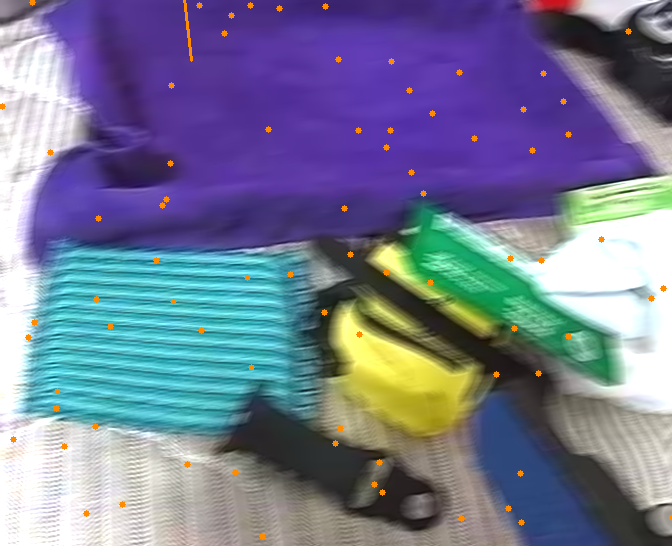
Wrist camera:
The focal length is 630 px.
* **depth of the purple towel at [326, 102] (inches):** 15.4
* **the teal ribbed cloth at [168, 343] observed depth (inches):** 10.0
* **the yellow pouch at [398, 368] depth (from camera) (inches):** 9.9
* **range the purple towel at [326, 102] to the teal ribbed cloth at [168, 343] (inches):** 8.0
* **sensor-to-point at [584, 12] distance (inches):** 20.3
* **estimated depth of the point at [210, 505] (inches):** 9.1
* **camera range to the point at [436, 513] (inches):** 9.7
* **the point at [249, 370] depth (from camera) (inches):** 10.0
